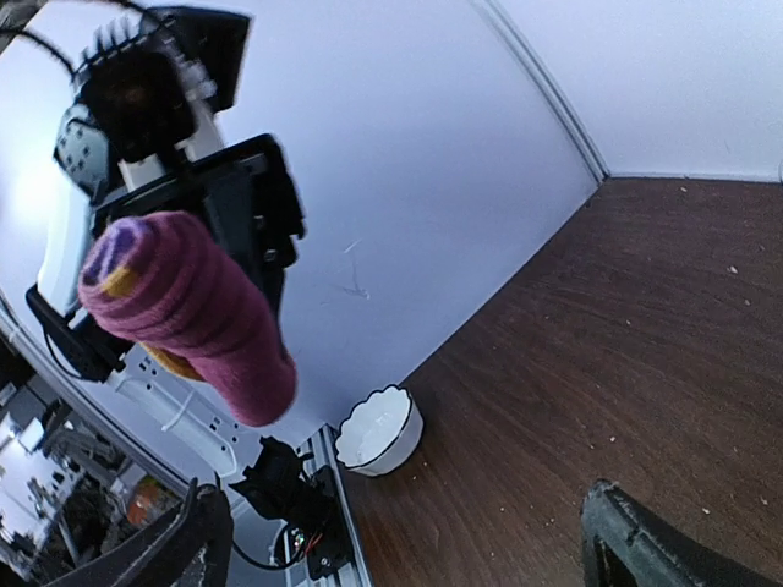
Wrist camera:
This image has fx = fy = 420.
**Question:** Along the gripper's pointing direction, would the roll at (184,313) lie beyond a 0.93cm advance?
A: Yes B: No
**Answer:** A: Yes

**Question:** The roll at (184,313), relative to the gripper: left side or right side?
A: right B: left
**Answer:** B: left

**Question:** How far above or below the gripper's pointing line does the roll at (184,313) sit in the in-hand camera?
A: down by 4.3cm B: up by 4.3cm
**Answer:** B: up by 4.3cm

